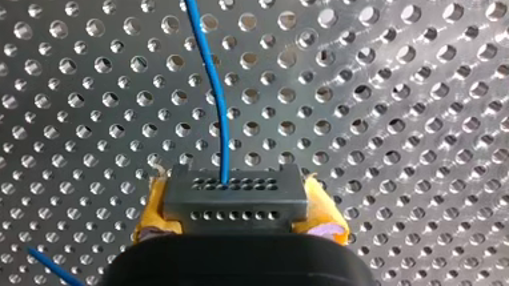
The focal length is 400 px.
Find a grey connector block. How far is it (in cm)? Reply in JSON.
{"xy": [255, 205], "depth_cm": 11.2}
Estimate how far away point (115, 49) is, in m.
0.22
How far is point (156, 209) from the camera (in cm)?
11.9
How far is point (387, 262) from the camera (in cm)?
27.0
